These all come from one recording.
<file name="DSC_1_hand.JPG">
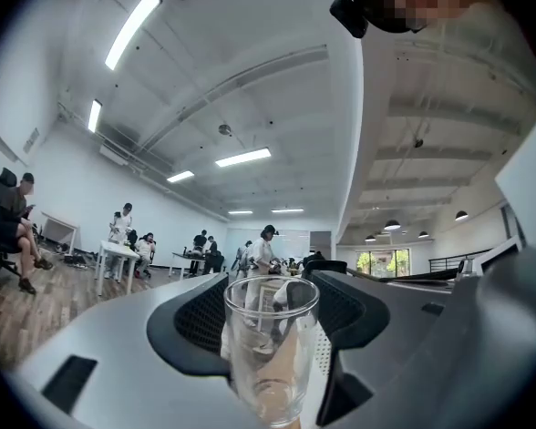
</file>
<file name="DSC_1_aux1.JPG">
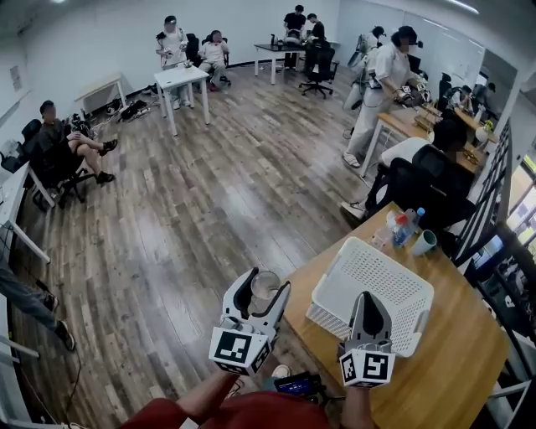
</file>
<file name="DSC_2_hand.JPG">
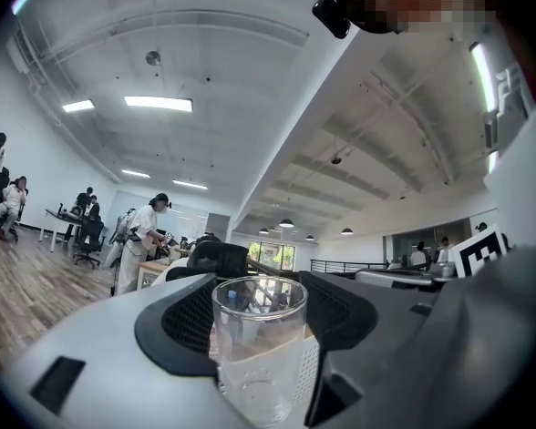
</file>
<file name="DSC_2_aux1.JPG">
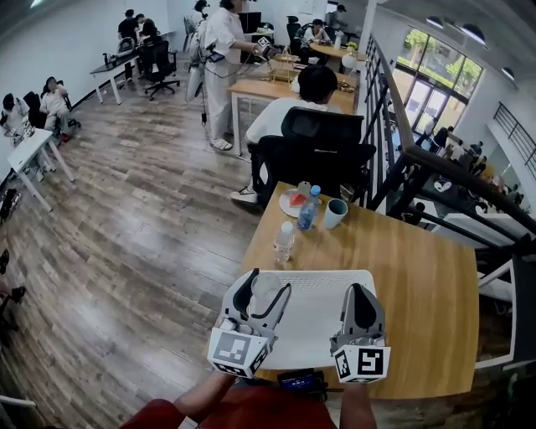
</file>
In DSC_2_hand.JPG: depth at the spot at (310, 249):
714 cm.
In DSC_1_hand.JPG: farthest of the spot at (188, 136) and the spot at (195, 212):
The spot at (195, 212).
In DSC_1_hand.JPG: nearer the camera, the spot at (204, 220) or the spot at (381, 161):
The spot at (381, 161).
